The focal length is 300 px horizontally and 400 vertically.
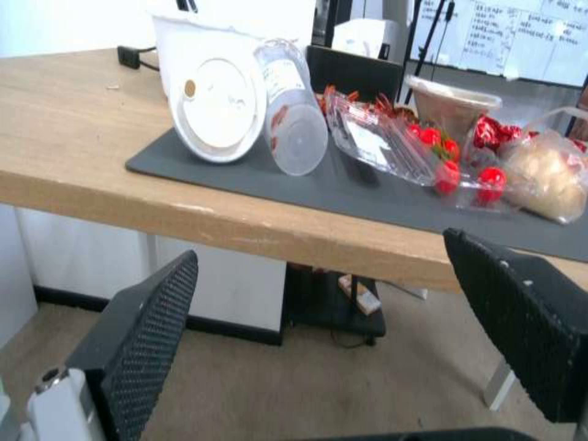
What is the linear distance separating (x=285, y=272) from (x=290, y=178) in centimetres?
73.6

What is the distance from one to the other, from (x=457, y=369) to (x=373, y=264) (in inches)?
45.86

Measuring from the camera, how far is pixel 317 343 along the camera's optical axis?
112.6 centimetres

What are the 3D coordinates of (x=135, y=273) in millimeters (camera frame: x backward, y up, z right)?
(-1007, -122, -552)

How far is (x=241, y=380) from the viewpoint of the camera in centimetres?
96.1

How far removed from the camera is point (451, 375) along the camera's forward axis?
3.707ft

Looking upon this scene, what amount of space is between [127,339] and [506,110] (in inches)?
133.58

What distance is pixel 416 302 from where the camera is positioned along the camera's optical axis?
4.654 ft

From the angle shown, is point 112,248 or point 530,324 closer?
point 530,324

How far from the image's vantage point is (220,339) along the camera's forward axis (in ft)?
3.486

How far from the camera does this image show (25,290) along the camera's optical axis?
96.7 centimetres

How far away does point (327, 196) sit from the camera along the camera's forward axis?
261 mm

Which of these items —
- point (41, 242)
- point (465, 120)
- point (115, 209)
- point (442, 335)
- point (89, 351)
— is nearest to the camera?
point (89, 351)

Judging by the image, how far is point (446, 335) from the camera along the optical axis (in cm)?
128.4

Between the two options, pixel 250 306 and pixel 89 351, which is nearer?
pixel 89 351

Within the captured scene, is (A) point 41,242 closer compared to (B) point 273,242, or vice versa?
(B) point 273,242

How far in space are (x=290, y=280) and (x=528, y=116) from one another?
277.0 centimetres

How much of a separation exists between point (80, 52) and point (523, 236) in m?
0.770

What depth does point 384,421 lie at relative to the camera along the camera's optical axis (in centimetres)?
94.3

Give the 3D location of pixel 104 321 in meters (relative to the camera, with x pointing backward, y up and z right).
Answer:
(-0.082, -0.020, -0.053)

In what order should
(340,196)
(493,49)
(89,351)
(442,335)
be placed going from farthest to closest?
(493,49), (442,335), (340,196), (89,351)

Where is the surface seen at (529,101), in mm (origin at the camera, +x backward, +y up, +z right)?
(-2682, 847, 2099)

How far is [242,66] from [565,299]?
0.242 meters
